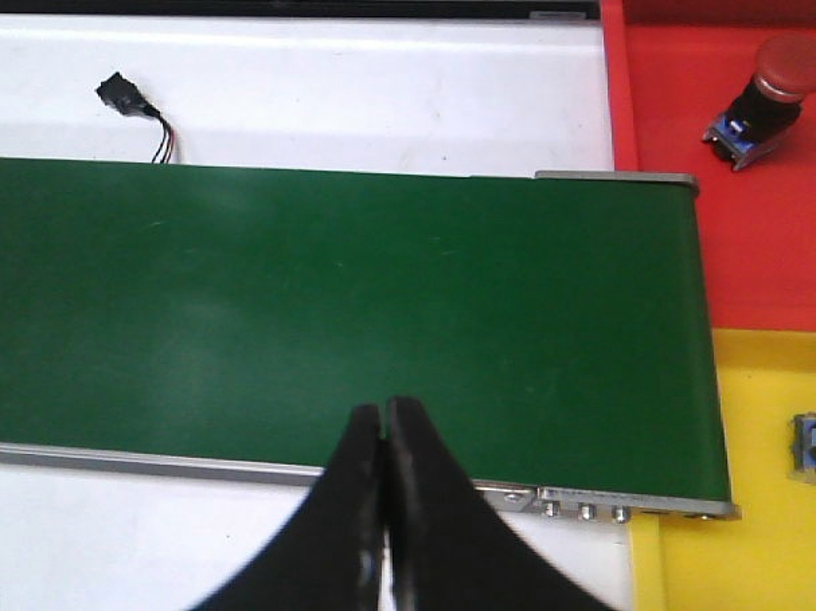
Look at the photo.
In 3D, how far are the fingertips from the red tray at column 686, row 32?
Options: 0.426 meters | 0.926 meters
=> 0.426 meters
